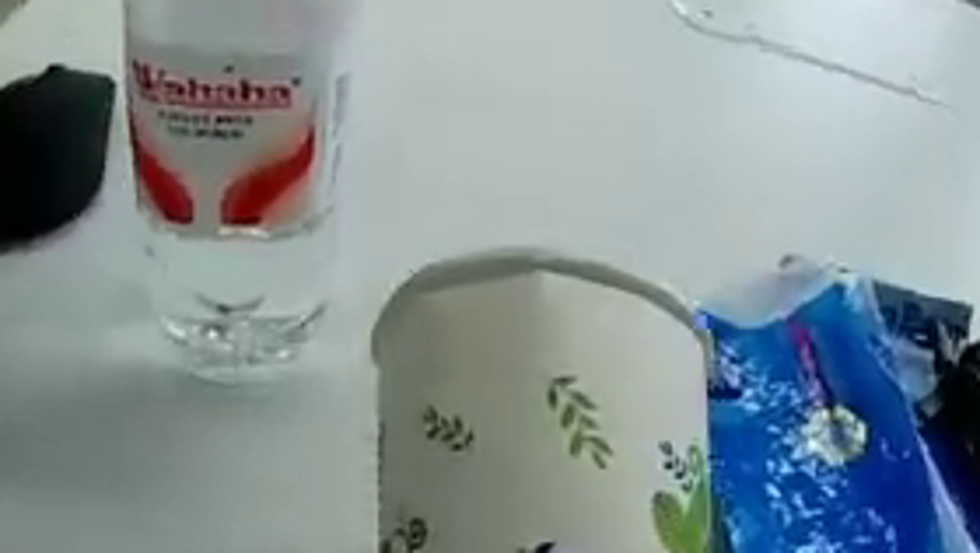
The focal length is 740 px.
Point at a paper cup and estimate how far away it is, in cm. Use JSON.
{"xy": [544, 477], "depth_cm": 9.7}
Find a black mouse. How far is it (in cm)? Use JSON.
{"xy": [40, 138], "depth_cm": 21.7}
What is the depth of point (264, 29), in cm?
13.1
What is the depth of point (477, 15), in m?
0.433
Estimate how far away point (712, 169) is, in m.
0.369
